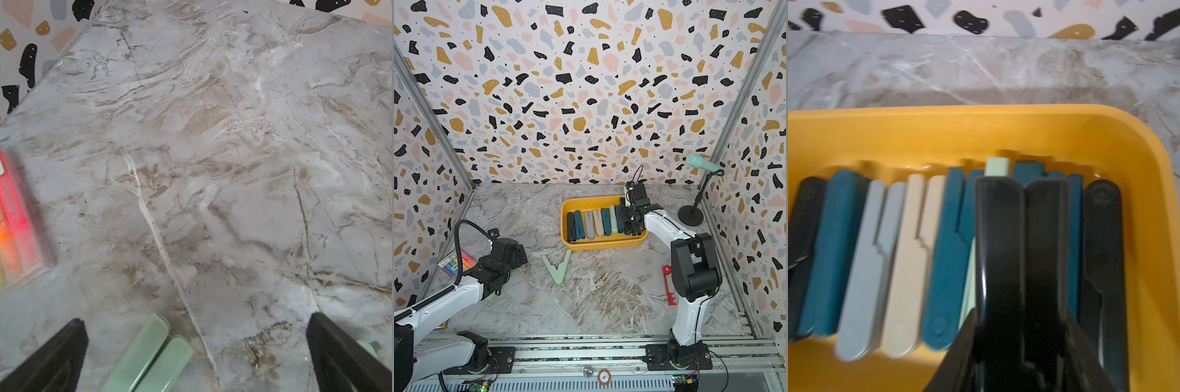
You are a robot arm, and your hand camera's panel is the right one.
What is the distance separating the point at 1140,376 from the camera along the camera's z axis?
138 millimetres

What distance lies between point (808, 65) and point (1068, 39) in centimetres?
37.1

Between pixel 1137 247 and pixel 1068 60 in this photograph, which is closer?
pixel 1137 247

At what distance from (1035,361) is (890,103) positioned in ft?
1.026

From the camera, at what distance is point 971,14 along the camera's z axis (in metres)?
0.291

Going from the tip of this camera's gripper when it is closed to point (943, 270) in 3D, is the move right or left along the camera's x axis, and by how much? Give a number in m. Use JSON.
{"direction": "left", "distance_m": 0.049}

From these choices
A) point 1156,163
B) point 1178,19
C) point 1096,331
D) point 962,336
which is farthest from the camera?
point 1178,19

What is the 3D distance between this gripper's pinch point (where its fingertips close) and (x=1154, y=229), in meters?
0.108

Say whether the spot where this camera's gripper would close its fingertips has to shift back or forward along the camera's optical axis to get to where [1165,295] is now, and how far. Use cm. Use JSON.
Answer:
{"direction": "forward", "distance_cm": 2.2}

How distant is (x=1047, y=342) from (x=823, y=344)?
25.4cm

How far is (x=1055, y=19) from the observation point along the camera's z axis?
260 mm

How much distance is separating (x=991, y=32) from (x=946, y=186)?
0.226m

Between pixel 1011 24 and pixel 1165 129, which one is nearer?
pixel 1165 129

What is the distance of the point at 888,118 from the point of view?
201mm

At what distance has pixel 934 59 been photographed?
0.304 metres

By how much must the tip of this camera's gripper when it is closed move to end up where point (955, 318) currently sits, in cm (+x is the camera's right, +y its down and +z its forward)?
(-3.8, 3.9, 8.3)

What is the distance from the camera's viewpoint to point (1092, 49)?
24.2cm

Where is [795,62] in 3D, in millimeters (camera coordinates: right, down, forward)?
(-273, -186, 376)

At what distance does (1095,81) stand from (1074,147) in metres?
0.108

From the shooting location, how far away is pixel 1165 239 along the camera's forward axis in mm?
118

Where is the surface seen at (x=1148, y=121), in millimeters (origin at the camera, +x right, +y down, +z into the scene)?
(171, -72, 202)

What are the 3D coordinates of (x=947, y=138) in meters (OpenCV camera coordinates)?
(-0.031, -0.049, 0.209)

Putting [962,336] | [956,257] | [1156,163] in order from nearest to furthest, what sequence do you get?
1. [962,336]
2. [1156,163]
3. [956,257]

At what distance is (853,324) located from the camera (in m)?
0.200

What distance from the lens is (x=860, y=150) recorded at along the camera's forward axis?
25.6 centimetres

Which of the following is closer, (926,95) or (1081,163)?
(1081,163)

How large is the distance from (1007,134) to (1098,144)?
7.6 cm
